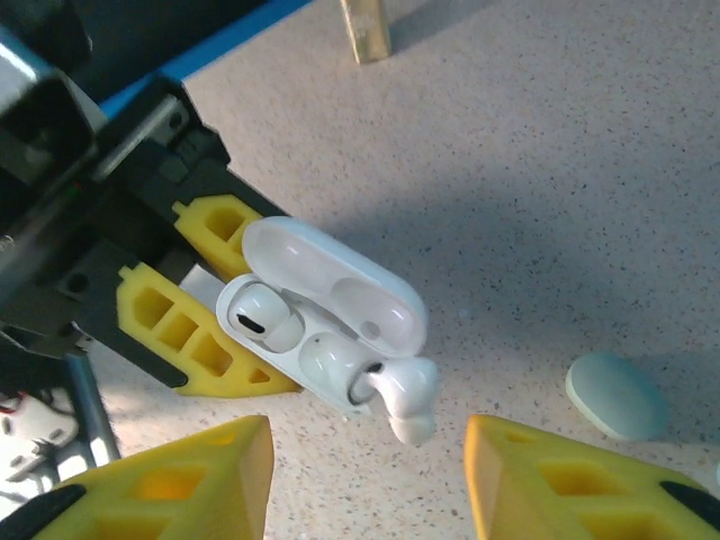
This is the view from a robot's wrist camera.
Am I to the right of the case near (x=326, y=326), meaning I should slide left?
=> yep
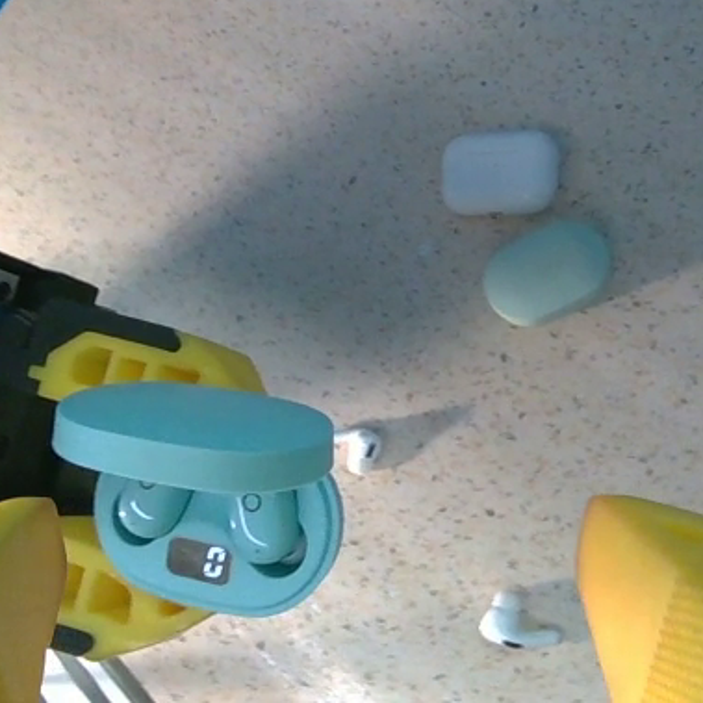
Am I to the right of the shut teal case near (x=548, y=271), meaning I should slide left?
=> nope
